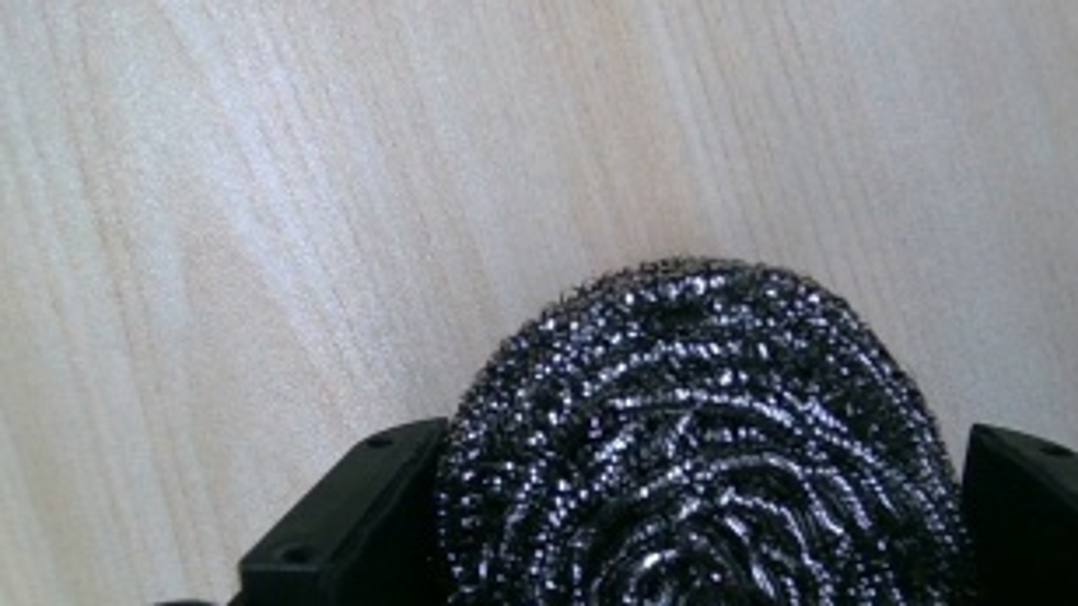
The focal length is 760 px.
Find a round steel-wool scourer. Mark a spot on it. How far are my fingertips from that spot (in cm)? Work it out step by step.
Where the fingertips would meet: pixel (689, 453), depth ≈ 11.2 cm
Round steel-wool scourer: pixel (708, 569), depth ≈ 7.2 cm
Forward = object depth - fingertip depth = 7.2 - 11.2 = -4.0 cm
Right of the fingertips ≈ -0.1 cm
Down from the fingertips ≈ 0.9 cm
Straight-line distance = √(forward² + right² + down²) = √((-4.0)² + (-0.1)² + 0.9²) = 4.1 cm
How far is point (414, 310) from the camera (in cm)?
10.8
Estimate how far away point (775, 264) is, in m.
0.108
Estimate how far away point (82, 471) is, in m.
0.110
